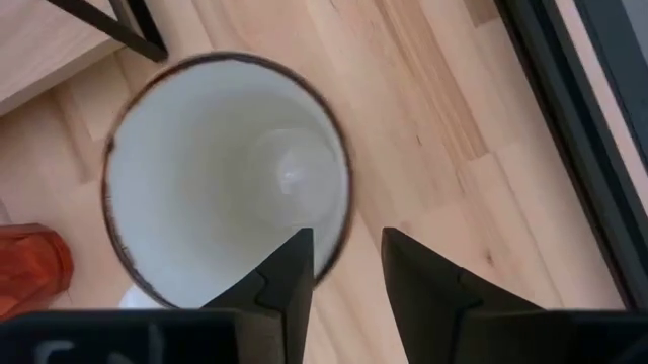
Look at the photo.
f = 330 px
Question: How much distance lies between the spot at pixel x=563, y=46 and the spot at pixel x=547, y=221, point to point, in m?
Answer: 0.107 meters

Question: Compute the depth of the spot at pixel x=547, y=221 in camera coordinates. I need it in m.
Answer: 0.208 meters

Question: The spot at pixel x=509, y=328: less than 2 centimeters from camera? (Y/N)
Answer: N

